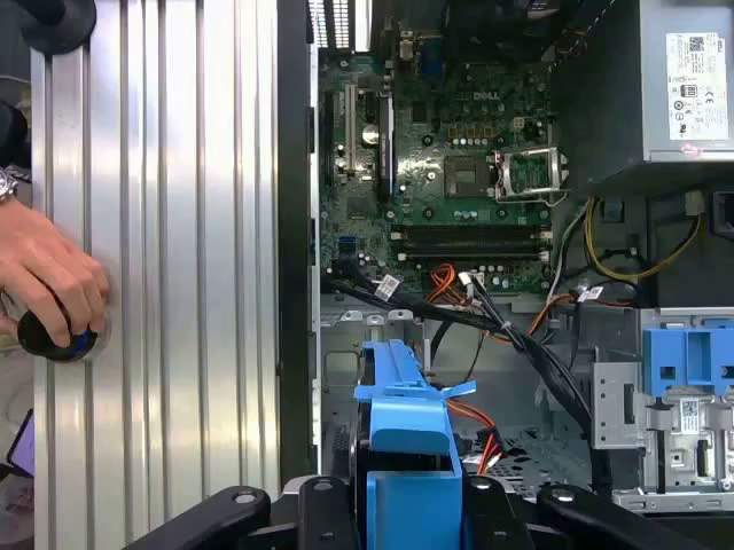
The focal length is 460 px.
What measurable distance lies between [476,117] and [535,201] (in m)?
0.104

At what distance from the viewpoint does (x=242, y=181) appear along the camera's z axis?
1.564 feet

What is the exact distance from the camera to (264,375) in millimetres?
473

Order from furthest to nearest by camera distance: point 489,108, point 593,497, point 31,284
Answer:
1. point 489,108
2. point 31,284
3. point 593,497

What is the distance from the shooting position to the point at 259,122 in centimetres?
47.8

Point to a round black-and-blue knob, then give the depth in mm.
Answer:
[47, 342], 420 mm

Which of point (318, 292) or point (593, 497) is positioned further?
point (318, 292)

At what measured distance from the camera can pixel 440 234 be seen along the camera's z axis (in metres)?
0.453

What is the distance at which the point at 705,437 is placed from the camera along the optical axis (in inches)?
12.49

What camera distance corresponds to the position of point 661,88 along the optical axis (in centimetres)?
32.5

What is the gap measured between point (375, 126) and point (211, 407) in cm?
33.3

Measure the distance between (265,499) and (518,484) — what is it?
308 mm

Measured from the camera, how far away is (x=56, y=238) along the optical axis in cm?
43.7

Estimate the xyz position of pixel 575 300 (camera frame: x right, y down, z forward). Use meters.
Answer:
(0.197, 0.019, 0.423)

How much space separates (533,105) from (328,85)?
211 mm

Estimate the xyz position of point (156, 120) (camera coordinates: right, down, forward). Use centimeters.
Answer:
(-21.7, -16.7, 47.2)

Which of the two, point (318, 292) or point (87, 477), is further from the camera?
point (87, 477)

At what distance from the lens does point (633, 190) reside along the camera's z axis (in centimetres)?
42.2
